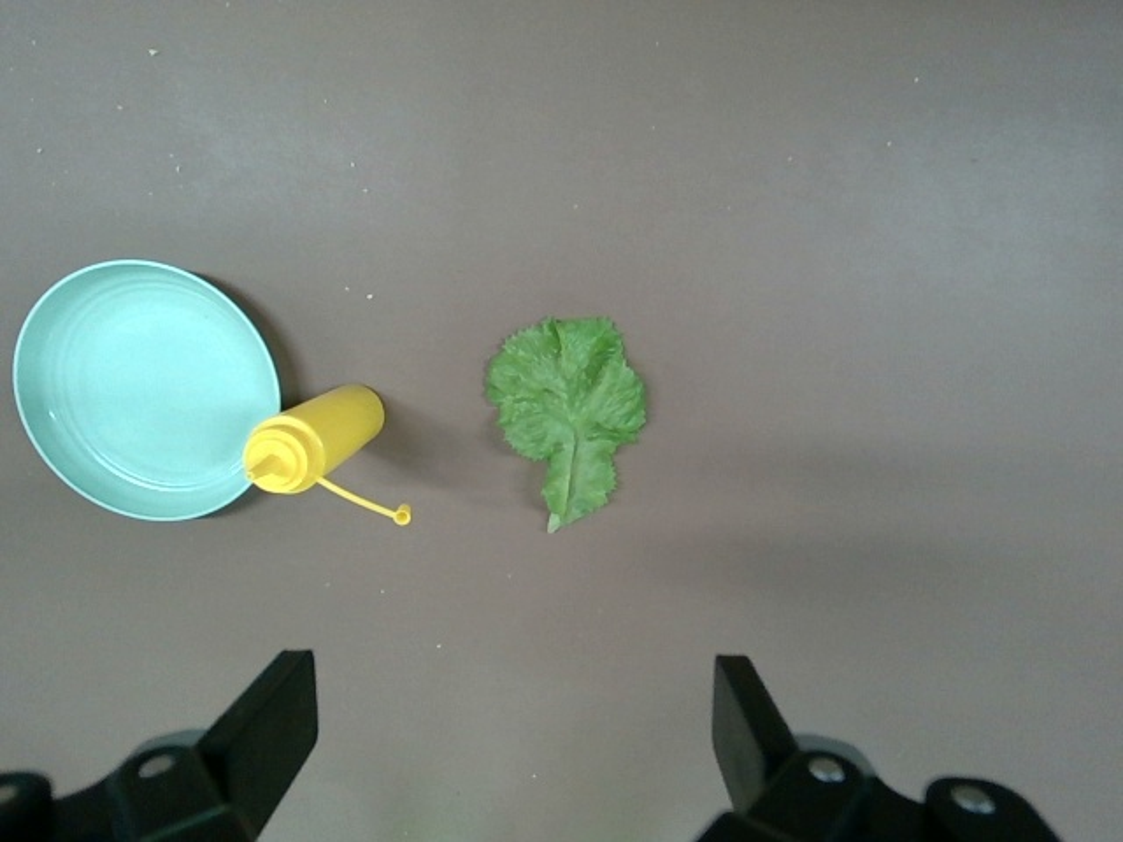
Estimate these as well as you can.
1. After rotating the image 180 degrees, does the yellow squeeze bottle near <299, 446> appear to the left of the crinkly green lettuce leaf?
No.
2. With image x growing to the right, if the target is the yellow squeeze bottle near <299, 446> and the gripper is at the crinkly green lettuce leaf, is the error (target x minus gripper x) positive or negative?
Negative.
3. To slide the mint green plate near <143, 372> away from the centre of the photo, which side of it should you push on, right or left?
Right.
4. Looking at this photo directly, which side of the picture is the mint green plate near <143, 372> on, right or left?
Left.
